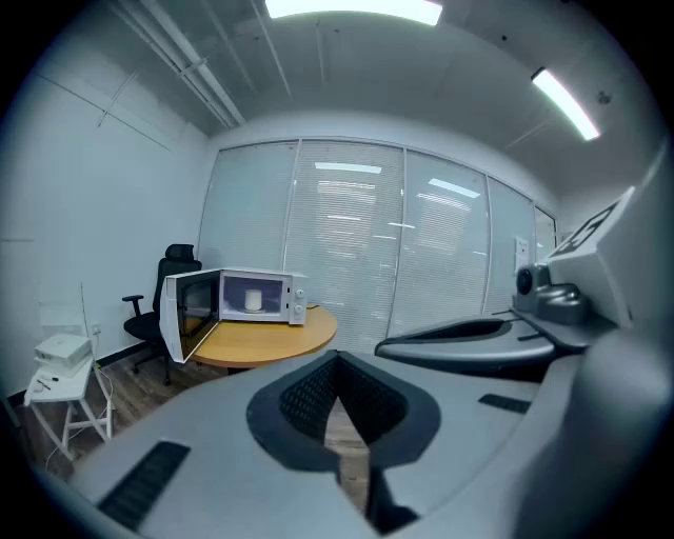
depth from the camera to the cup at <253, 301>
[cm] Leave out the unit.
74.5

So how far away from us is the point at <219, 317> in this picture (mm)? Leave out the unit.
645

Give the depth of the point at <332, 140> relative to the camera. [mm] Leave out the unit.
1431

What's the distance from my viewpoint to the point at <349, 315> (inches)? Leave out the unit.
58.5

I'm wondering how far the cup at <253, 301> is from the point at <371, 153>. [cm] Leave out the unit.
173.9

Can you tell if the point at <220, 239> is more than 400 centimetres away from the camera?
No.

